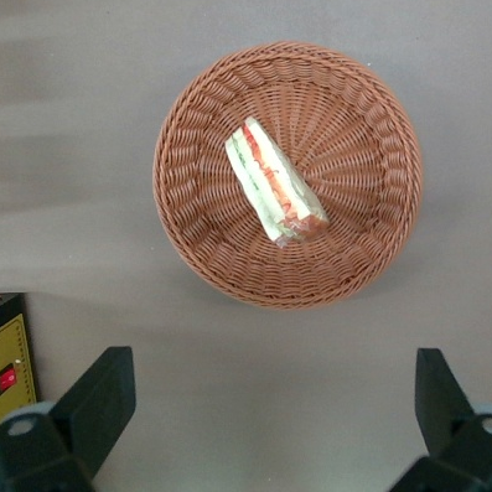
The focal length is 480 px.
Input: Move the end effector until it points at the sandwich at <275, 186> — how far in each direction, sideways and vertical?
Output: left 2.4 cm, up 1.4 cm
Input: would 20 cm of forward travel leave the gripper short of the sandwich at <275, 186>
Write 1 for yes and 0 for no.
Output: 1
